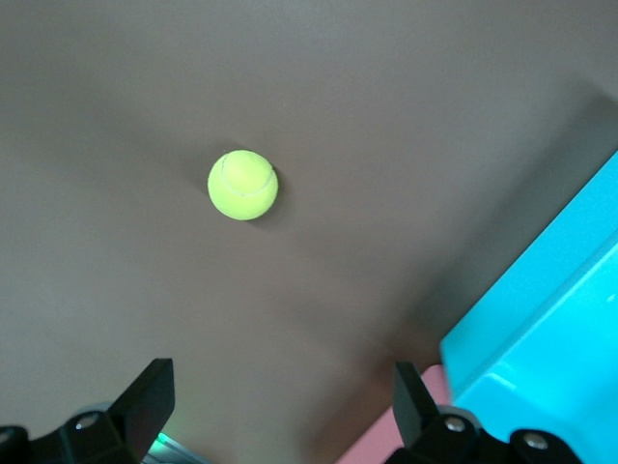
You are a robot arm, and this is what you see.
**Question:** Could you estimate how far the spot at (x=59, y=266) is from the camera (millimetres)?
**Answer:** Approx. 440 mm

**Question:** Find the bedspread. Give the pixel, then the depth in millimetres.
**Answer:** No bedspread in view

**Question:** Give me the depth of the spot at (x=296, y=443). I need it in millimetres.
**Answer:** Approx. 492 mm

